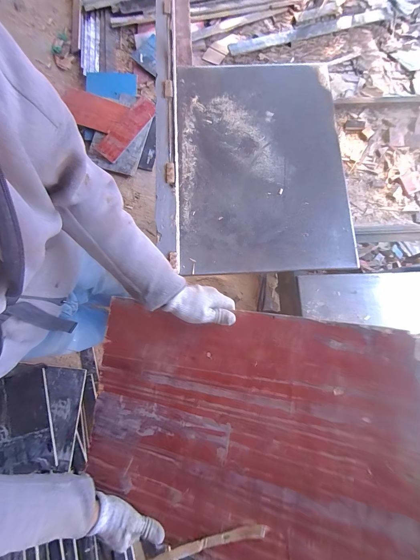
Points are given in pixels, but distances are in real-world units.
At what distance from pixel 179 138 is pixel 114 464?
2.898ft

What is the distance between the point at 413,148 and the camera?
2.981ft

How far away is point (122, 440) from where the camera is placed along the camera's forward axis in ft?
1.810

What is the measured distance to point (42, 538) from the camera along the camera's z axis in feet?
1.326

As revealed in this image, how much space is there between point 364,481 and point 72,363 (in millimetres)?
1403

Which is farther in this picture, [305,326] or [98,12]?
[98,12]

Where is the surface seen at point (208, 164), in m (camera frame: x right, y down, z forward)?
(-0.006, -0.358, 0.800)

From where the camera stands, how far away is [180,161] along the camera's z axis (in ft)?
2.614

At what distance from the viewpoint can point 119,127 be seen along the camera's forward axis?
1580 millimetres

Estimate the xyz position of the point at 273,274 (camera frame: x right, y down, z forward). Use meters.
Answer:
(0.348, -0.027, 1.413)

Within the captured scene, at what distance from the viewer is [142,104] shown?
161.5cm

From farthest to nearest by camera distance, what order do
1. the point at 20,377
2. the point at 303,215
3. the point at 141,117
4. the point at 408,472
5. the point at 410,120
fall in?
the point at 141,117, the point at 20,377, the point at 410,120, the point at 303,215, the point at 408,472

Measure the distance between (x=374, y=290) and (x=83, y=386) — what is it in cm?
140.0

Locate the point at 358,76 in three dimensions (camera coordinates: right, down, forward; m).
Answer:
(0.980, -1.343, 1.713)

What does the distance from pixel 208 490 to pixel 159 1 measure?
1.419m

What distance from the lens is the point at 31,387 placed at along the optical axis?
1317 mm

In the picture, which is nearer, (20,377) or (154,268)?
(154,268)

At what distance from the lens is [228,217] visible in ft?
2.523

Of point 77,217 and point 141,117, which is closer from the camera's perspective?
point 77,217

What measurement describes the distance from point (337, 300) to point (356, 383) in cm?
34.7

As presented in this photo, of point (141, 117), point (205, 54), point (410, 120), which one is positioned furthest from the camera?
point (205, 54)

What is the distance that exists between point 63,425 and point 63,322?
1024 mm

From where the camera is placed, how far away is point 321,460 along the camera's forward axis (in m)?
0.420
